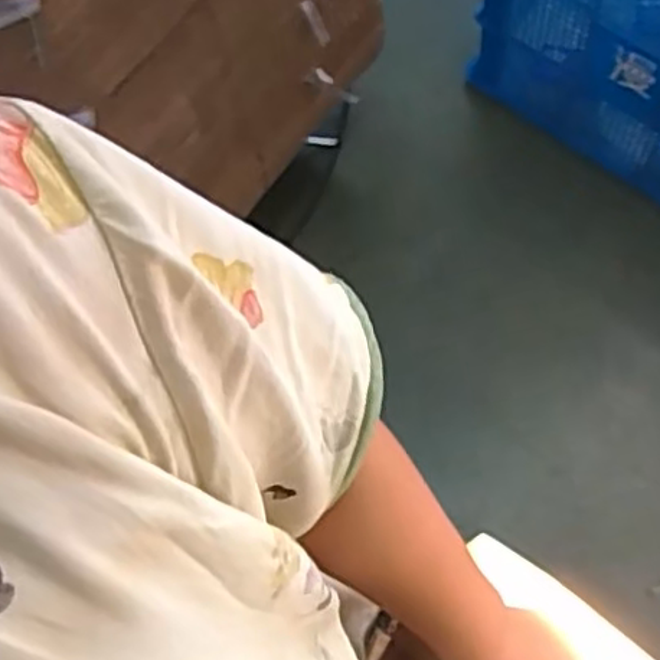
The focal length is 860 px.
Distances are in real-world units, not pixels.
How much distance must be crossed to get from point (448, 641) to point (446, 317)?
0.940 metres

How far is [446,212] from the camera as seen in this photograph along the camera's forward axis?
4.712ft

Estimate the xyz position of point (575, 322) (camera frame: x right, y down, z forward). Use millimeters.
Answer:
(394, -13, 1316)

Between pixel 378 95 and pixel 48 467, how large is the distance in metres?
1.428

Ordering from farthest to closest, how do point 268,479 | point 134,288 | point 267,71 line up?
point 267,71 → point 268,479 → point 134,288

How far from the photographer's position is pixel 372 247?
1.414 metres

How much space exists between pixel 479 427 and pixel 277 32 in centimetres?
62.9

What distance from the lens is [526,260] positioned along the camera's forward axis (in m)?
1.372

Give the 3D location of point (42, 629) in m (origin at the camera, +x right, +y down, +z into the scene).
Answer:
(-0.056, 0.060, 0.182)

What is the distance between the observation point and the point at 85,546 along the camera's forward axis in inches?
7.27

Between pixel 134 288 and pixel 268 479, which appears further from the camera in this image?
pixel 268 479

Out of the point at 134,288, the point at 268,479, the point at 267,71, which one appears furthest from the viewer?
the point at 267,71

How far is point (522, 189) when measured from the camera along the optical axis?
1432 mm

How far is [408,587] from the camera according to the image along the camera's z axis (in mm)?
410

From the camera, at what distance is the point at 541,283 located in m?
1.355

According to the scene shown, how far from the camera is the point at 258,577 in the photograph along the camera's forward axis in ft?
0.848

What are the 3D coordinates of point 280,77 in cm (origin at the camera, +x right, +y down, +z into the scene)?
(-5.9, -34.3, 118.6)

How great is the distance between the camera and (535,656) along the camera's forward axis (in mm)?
476

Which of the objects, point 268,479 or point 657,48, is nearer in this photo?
point 268,479

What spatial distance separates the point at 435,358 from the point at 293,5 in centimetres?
55.0

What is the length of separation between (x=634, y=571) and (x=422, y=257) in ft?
1.945

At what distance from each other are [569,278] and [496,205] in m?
0.187

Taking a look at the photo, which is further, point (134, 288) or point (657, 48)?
point (657, 48)
